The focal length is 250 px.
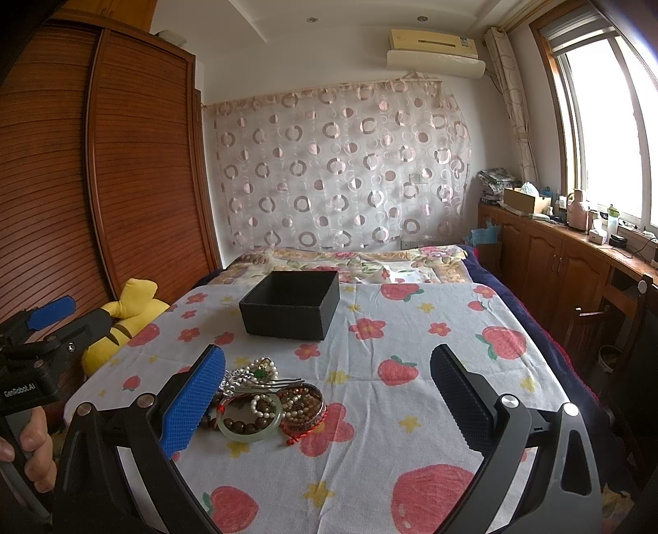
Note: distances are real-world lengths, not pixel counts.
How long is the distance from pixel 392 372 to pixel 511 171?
2403 mm

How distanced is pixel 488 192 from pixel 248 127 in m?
2.175

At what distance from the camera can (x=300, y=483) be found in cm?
16.0

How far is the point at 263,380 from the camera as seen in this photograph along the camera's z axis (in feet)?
0.915

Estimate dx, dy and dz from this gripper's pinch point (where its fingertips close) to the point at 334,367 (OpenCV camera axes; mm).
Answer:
(8, 75, 170)

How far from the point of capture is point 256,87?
68.35 inches

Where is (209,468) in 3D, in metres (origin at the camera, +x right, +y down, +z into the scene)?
(-0.111, 0.179, 0.167)

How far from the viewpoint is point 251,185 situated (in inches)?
82.64

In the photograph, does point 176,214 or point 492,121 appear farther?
point 492,121

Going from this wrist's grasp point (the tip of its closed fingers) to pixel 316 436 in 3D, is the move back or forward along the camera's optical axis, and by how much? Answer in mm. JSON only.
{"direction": "forward", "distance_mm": 78}

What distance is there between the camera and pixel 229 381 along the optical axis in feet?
0.857

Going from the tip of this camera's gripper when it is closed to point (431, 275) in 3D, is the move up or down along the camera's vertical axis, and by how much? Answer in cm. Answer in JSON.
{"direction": "up", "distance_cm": 4.7}

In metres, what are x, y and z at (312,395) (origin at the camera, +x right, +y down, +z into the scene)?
(-0.016, 0.123, 0.243)

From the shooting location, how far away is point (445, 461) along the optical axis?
0.524ft

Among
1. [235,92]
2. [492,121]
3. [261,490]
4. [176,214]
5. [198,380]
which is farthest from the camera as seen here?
[235,92]

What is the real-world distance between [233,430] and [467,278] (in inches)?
44.56

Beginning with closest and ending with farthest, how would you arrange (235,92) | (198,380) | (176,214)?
(198,380) → (176,214) → (235,92)

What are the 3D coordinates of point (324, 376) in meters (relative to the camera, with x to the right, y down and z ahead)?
(-0.004, 0.118, 0.285)

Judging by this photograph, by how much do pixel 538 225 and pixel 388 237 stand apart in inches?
50.35

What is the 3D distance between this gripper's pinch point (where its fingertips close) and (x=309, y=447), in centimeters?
14.0

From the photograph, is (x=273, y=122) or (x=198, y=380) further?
(x=273, y=122)

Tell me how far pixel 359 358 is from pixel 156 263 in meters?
1.034

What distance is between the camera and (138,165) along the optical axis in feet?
2.530

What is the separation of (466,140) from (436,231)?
34.95 inches

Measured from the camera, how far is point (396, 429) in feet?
0.674

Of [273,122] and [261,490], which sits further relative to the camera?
[273,122]

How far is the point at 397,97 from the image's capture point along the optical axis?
1.663 metres
